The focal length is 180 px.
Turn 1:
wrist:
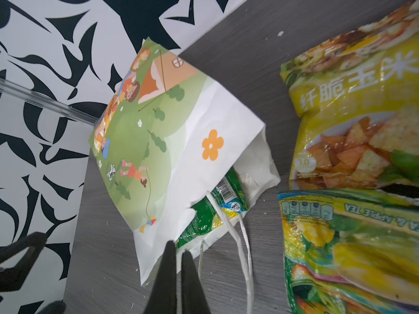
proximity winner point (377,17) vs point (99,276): Point (377,17).
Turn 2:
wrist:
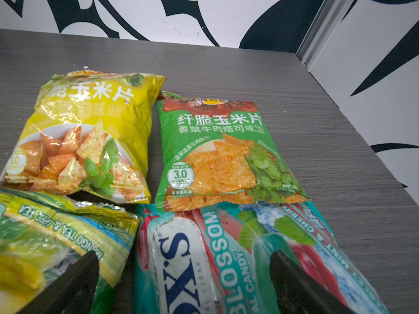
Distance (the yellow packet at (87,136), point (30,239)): 8 centimeters.
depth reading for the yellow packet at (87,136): 14 centimeters.
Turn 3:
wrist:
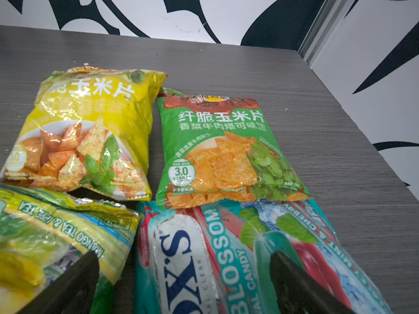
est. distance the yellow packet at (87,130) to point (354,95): 43 centimeters.
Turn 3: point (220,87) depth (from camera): 28 centimeters.
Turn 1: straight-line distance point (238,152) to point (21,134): 79 centimeters.
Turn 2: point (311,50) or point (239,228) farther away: Point (311,50).
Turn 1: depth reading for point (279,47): 26 centimeters.
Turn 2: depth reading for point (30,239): 10 centimeters.
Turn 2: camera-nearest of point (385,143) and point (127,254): Point (127,254).
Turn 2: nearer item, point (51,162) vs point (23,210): Point (23,210).
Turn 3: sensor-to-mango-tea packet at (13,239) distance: 9 centimeters.
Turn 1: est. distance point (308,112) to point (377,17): 13 centimeters.
